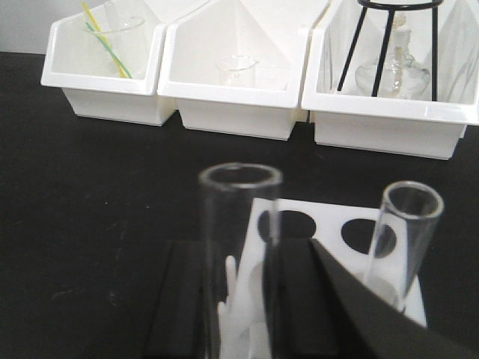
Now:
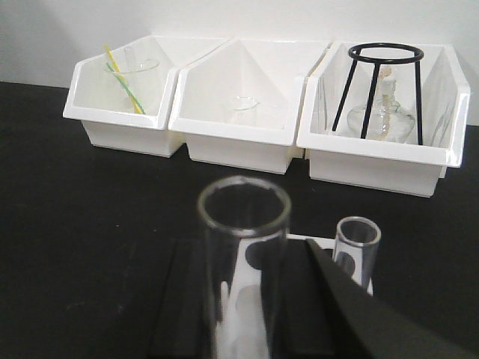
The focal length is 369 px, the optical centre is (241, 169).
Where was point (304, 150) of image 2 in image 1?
[308, 113]
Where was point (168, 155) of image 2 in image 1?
[160, 124]
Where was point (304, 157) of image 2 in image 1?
[309, 120]
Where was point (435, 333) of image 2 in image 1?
[463, 313]
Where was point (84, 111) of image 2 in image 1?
[64, 77]
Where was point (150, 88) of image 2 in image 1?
[135, 49]
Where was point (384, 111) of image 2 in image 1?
[396, 65]
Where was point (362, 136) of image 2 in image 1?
[373, 94]
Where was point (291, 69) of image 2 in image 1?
[291, 23]
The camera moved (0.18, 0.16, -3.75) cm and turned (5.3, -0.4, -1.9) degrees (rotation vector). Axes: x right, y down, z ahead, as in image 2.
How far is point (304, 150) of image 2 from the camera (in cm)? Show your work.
Same point in image 1: (308, 113)
Lens distortion: small
Corrected for the turn = (308, 113) rotated by (-5.3, 0.4, 1.9) degrees = (311, 150)
Parallax in x = 311 - 304 = 7 px, too small to triangulate
Estimated depth ≈ 47.4 cm
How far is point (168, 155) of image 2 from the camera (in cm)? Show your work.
Same point in image 1: (160, 124)
Lens distortion: small
Corrected for the turn = (160, 124) rotated by (-5.3, 0.4, 1.9) degrees = (164, 156)
Parallax in x = 164 - 168 = -4 px, too small to triangulate
Estimated depth ≈ 50.2 cm
